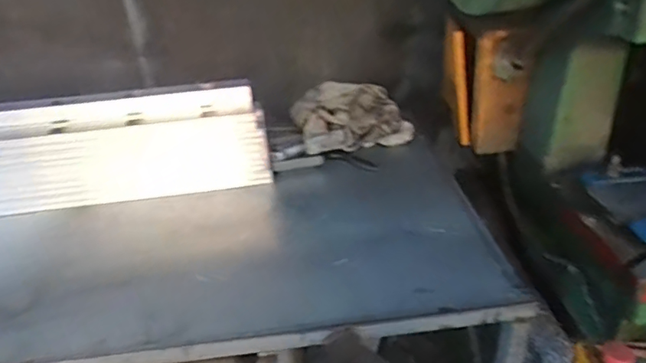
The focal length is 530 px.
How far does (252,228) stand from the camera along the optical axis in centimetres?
90.3

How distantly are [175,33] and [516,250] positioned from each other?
49.33 inches

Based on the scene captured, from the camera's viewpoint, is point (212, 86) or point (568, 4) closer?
point (568, 4)

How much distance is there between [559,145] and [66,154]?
937mm

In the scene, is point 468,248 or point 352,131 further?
point 352,131

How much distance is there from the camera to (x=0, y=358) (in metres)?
0.695

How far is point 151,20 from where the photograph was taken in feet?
5.618

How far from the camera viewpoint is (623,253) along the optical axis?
2.749 feet

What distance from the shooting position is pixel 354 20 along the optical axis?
5.719ft

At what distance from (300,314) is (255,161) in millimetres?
353

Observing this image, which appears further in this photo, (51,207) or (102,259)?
(51,207)

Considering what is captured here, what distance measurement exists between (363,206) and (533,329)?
445mm

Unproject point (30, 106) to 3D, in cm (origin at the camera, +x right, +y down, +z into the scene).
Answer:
(-53.6, -13.7, 97.1)

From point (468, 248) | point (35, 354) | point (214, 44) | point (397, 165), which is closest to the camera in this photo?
point (35, 354)

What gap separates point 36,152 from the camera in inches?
37.80

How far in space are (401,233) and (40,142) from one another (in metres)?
0.661

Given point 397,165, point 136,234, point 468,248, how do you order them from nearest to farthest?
1. point 468,248
2. point 136,234
3. point 397,165

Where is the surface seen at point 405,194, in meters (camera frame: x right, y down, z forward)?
(0.146, 0.022, 0.942)

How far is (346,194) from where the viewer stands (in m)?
0.967

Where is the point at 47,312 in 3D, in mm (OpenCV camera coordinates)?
(-401, 191, 773)

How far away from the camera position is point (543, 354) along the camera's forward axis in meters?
1.005

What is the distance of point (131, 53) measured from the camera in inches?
67.64

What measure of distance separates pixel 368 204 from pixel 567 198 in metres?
0.368
